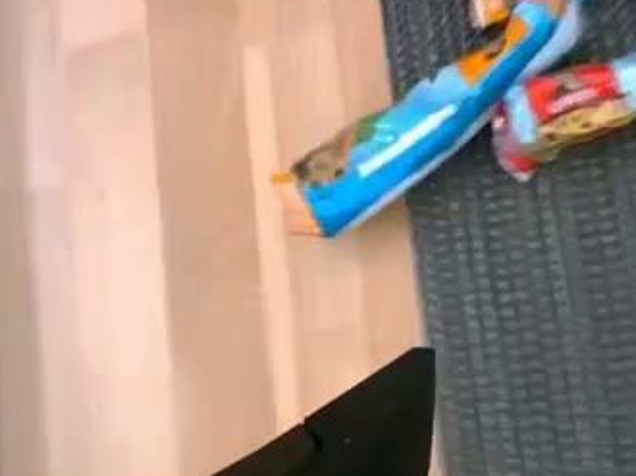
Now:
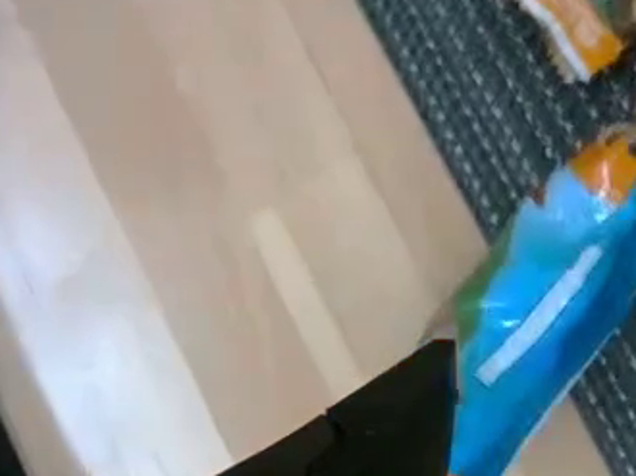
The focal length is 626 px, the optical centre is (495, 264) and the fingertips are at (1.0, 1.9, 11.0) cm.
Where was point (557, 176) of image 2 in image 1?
[447, 67]
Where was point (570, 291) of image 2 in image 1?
[430, 128]
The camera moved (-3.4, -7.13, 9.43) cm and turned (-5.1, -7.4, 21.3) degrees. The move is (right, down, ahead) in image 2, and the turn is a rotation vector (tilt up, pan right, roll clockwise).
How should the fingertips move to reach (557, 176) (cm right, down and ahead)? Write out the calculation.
Same point in image 1: (447, 67)
Lens distortion: small
With the camera's turn undone = (447, 67) rotated by (5.1, 7.4, -21.3) degrees = (446, 24)
Disparity in y = 24 - 176 = -152 px
Pixels from centre = 24 - 264 = -240 px
Depth = (focal length × move down - pixels from centre × move ahead) / disparity = (626 × (-7.13) - (-240) × 9.43) / (-152) = (-4463.38 - (-2263.2)) / (-152) = -2200.18 / (-152) = 14.5 cm
Right of the camera = (x - centre x) × depth / focal length = (557 - 495) × 14.5 / 626 = 1.4 cm
Down from the camera = (y - centre y) × depth / focal length = (176 - 264) × 14.5 / 626 = -2.0 cm
From the fingertips = (right, down, depth) - fingertips = (1.4, -2.0, 14.5) - (1.0, 1.9, 11.0) = (0.4, -3.9, 3.5) cm
Would the fingertips close on that exact spot? no
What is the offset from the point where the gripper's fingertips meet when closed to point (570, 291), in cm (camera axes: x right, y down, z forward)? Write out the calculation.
Same point in image 1: (430, 128)
Lens distortion: small
With the camera's turn undone = (430, 128) rotated by (5.1, 7.4, -21.3) degrees = (453, 90)
Disparity in y = 90 - 291 = -201 px
Pixels from centre = 90 - 264 = -174 px
Depth = (focal length × move down - pixels from centre × move ahead) / disparity = (626 × (-7.13) - (-174) × 9.43) / (-201) = (-4463.38 - (-1640.82)) / (-201) = -2822.56 / (-201) = 14.0 cm
Right of the camera = (x - centre x) × depth / focal length = (570 - 495) × 14.0 / 626 = 1.7 cm
Down from the camera = (y - centre y) × depth / focal length = (291 - 264) × 14.0 / 626 = 0.6 cm
From the fingertips = (right, down, depth) - fingertips = (1.7, 0.6, 14.0) - (1.0, 1.9, 11.0) = (0.7, -1.3, 3.0) cm
Would the fingertips close on that exact spot? no
